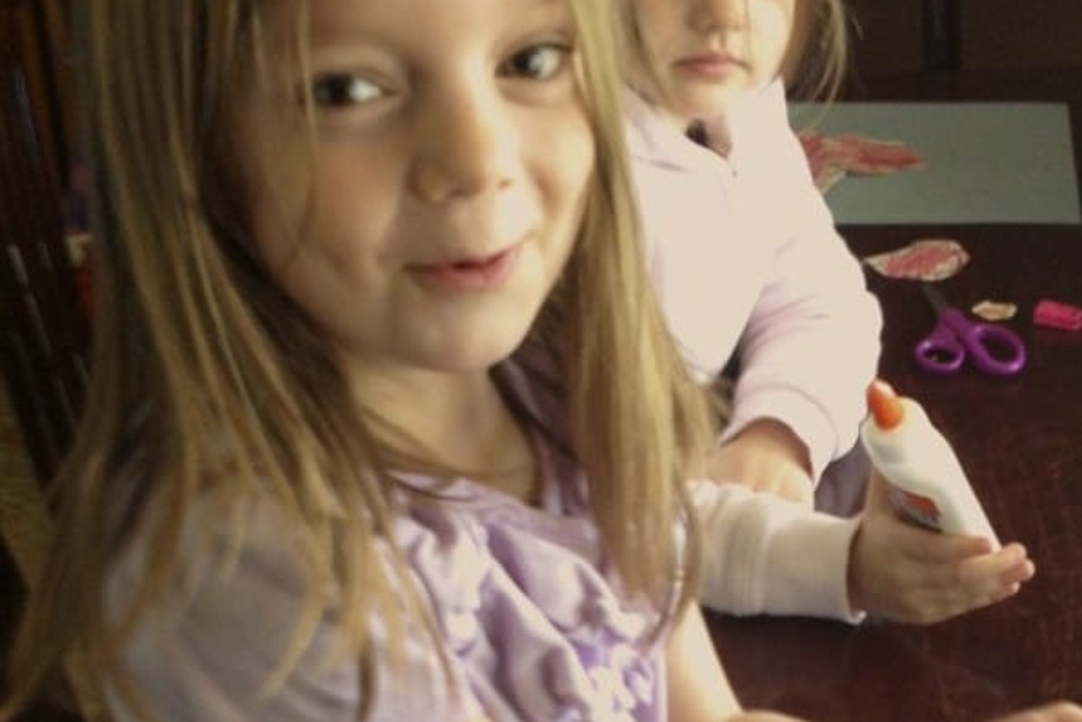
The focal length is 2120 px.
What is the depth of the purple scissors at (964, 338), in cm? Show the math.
Opposite edges: (914, 352), (1026, 352)
Real span parallel to the image plane: about 7.3 cm
Span in the image = 1026 - 914 = 112 px
Distance from the camera = focal length * real span / span in the image = 2120 * 7.3 / 112 = 138.2 cm
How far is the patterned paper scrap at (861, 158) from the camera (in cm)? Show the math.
Opposite edges: (813, 175), (915, 151)
Real span parallel to the image plane: about 8.4 cm
Span in the image = sqrt((915 - 813)^2 + (175 - 151)^2) = 105 px
Distance from the camera = focal length * real span / span in the image = 2120 * 8.4 / 105 = 169.6 cm
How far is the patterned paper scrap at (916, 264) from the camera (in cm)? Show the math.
Opposite edges: (864, 262), (969, 261)
Real span parallel to the image plane: about 7.4 cm
Span in the image = sqrt((969 - 864)^2 + (262 - 261)^2) = 105 px
Distance from the camera = focal length * real span / span in the image = 2120 * 7.4 / 105 = 149.4 cm
